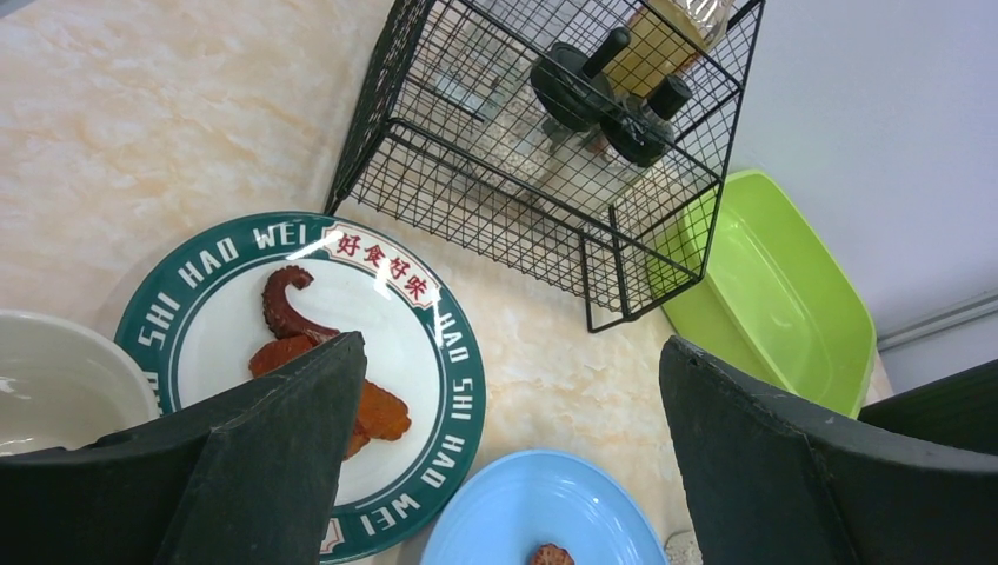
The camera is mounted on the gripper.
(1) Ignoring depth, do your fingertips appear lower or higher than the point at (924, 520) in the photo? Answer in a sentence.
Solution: In the photo, the fingertips appear higher than the point at (924, 520).
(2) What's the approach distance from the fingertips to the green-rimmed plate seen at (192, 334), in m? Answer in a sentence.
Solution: Along where the gripper points, the separation between its tips and the green-rimmed plate seen at (192, 334) is 0.07 m.
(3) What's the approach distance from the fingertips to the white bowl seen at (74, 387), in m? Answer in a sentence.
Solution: Along where the gripper points, the separation between its tips and the white bowl seen at (74, 387) is 0.01 m.
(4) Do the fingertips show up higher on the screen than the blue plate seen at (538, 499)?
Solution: Yep.
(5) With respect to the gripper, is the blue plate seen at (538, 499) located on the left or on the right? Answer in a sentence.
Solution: To line up with the blue plate seen at (538, 499), the gripper must shift right.
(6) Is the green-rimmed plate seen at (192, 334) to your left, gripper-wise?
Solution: yep
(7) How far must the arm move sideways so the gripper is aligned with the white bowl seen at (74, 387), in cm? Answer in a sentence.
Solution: The sideways correction needed to align the end effector with the white bowl seen at (74, 387) is 17 cm to the left.
